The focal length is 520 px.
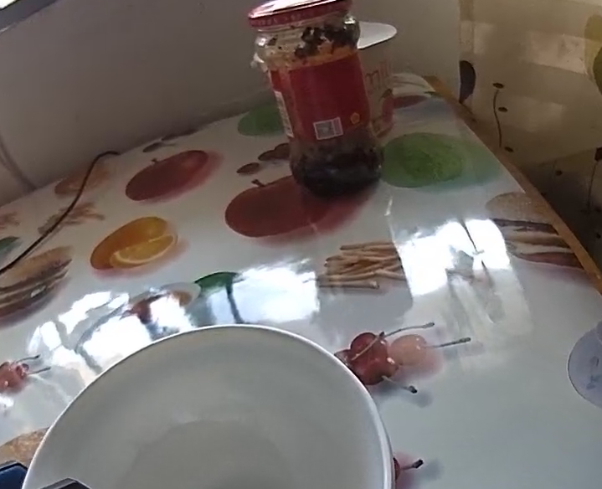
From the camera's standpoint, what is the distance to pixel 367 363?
227 millimetres

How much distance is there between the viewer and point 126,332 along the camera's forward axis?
29.4 centimetres

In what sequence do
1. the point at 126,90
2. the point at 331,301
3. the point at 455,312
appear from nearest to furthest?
the point at 455,312, the point at 331,301, the point at 126,90

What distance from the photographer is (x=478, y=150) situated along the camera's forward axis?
37.0 cm

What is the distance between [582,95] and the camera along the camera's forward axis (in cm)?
36.4

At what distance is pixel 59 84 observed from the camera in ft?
1.73

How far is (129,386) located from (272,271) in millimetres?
154

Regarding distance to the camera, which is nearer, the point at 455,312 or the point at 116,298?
the point at 455,312

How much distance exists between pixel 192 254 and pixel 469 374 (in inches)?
8.03

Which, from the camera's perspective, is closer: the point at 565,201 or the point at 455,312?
the point at 455,312

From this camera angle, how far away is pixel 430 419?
0.640 feet

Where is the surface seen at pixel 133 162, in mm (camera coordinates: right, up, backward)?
(-177, 95, -529)

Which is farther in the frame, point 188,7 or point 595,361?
point 188,7

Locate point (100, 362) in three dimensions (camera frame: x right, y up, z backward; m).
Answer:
(-0.118, -0.064, -0.279)

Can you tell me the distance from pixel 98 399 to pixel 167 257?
0.20 meters

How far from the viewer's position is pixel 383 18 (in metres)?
0.51

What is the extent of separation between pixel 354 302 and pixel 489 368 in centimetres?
8.1

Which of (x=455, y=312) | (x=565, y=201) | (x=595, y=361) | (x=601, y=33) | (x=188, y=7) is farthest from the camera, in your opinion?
(x=188, y=7)

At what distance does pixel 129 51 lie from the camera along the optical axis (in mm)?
517

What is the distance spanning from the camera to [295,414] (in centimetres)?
14.0

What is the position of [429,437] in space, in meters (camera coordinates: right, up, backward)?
(0.051, -0.075, -0.188)

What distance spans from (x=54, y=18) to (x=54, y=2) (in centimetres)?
1.9

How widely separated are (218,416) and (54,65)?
51.4 cm
